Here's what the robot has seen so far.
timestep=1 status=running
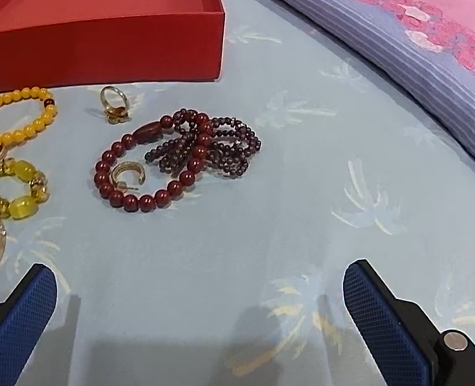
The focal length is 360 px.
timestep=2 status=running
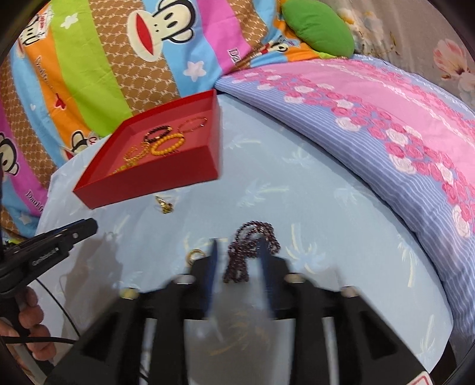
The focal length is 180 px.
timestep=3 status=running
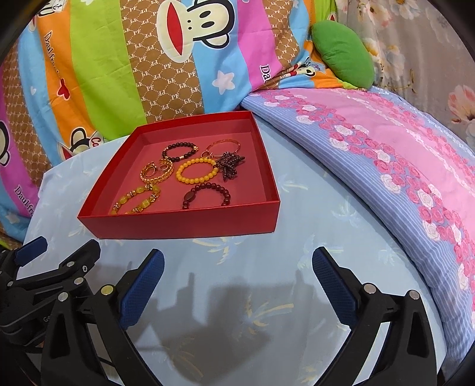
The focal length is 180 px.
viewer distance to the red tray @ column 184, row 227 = 18 centimeters
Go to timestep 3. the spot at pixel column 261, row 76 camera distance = 41 centimeters
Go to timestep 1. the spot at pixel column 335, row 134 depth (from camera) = 21 centimeters
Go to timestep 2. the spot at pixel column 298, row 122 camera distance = 23 centimeters
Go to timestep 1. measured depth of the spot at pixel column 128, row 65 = 21 centimeters
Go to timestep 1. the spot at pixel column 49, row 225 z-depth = 15 centimeters
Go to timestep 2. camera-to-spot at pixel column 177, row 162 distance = 19 centimeters
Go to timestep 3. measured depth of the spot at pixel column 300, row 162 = 28 centimeters
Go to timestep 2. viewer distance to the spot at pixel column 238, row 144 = 26 centimeters
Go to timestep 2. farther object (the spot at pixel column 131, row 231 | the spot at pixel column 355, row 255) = The spot at pixel column 131, row 231
